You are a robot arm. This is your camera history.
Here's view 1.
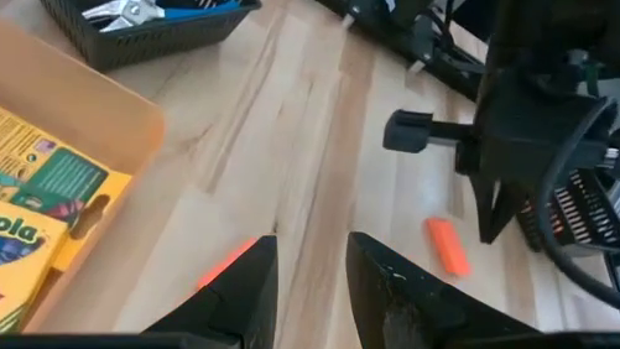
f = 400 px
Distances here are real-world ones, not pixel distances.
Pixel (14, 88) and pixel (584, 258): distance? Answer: about 24.1 in
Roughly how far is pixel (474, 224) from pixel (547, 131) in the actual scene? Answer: about 8.5 in
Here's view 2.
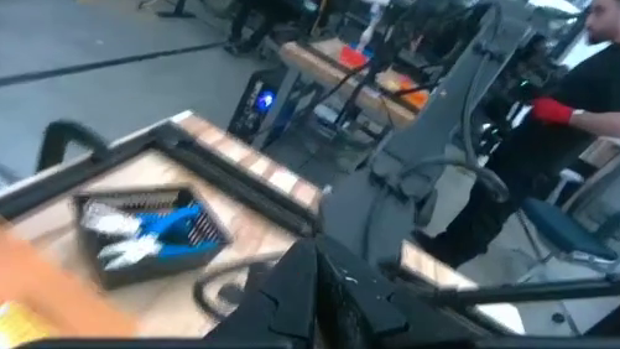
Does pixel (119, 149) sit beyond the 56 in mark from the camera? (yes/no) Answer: no
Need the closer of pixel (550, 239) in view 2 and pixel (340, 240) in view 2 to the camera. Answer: pixel (340, 240) in view 2
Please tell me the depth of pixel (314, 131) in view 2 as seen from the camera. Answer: about 123.8 in
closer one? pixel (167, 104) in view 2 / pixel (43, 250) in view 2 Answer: pixel (43, 250) in view 2
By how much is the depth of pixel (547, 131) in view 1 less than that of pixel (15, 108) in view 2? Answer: 69.5 in
